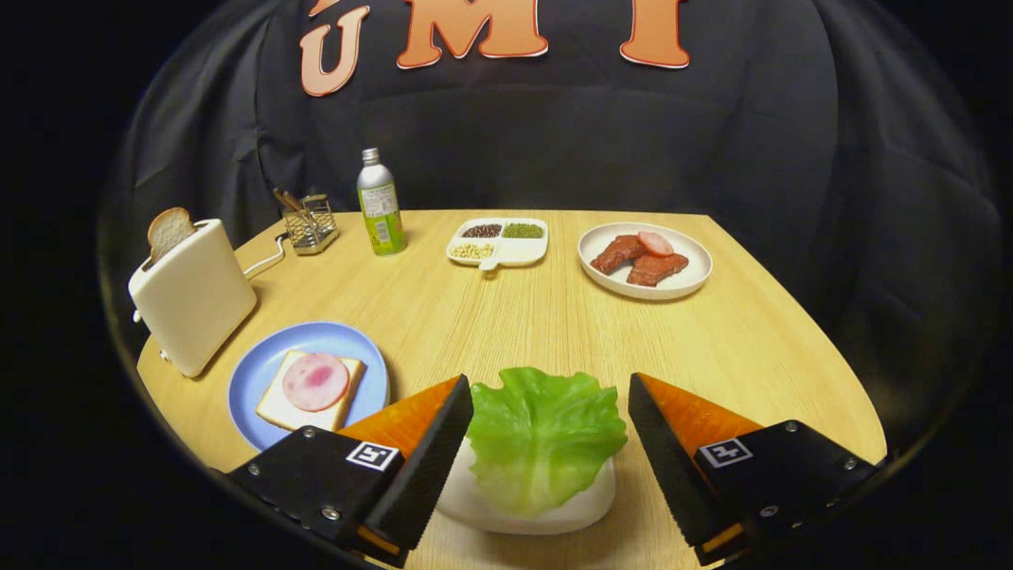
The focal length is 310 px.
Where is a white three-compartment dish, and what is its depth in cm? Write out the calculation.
Location: (499, 241)
Edges: (448, 244), (548, 244)
Apparent span = 548 − 448 = 100 px
Real span ≈ 16.3 cm
Depth = focal length × real span / apparent span = 310 × 16.3 / 100 = 50.5 cm
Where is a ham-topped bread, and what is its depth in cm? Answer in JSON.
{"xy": [311, 390], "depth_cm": 18.8}
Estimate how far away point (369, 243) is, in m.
0.513
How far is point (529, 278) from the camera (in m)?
0.425
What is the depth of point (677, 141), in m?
0.621
